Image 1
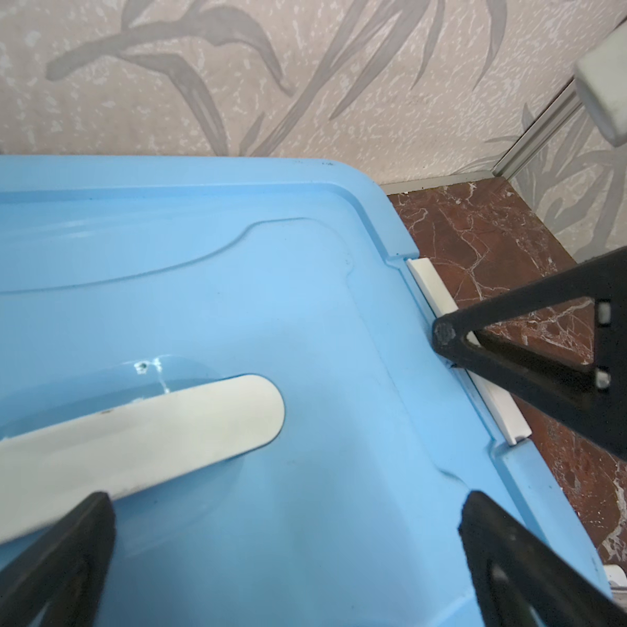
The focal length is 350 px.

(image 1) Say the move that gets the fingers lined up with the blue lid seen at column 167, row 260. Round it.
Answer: Left: 5 centimetres and up: 4 centimetres
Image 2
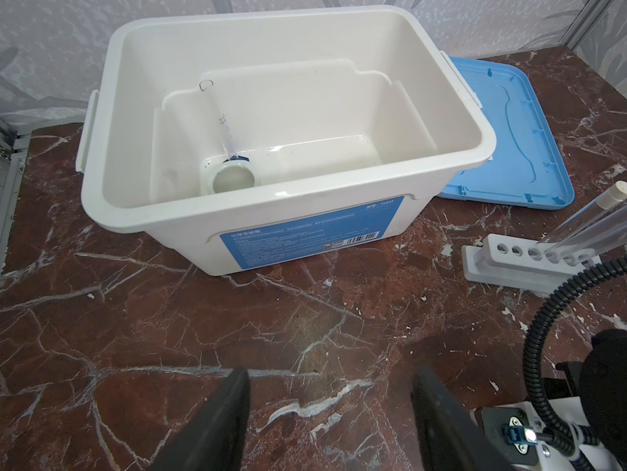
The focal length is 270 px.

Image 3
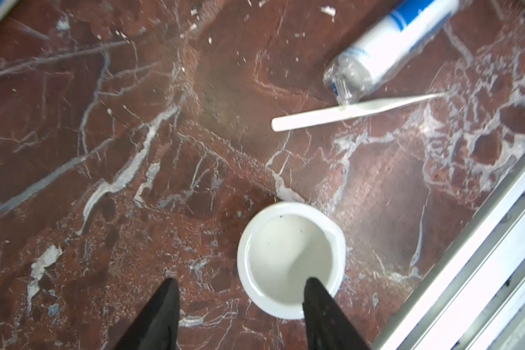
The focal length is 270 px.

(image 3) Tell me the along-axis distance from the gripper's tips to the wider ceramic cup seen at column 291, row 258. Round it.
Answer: 8 centimetres
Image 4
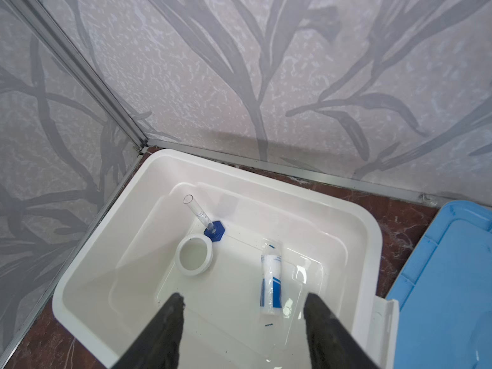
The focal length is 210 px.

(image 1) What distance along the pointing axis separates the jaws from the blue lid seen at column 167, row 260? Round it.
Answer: 8 centimetres
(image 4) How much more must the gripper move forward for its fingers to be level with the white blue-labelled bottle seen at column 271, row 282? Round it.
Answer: 17 centimetres
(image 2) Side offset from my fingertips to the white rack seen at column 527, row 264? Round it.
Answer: Right: 24 centimetres
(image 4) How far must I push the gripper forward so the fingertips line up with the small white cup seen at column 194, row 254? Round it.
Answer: 23 centimetres
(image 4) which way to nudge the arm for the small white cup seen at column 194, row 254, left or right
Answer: Left
